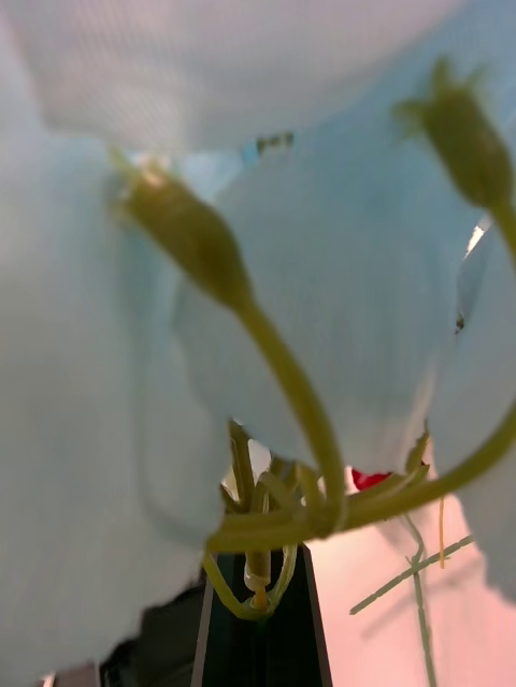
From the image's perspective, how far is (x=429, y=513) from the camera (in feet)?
1.45

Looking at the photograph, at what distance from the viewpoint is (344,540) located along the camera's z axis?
50.4 cm

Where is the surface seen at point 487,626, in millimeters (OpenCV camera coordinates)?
(191, 230, 341)

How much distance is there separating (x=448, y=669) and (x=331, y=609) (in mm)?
139

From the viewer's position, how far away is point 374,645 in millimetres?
399

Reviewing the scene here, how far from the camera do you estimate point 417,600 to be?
39.5 cm

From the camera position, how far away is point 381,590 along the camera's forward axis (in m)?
0.43

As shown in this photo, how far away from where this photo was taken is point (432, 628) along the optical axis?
37.0 cm

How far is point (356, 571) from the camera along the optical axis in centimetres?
46.4

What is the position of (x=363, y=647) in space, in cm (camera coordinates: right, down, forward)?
(10.8, 29.4, 40.4)

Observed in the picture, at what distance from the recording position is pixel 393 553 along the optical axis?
1.455 ft
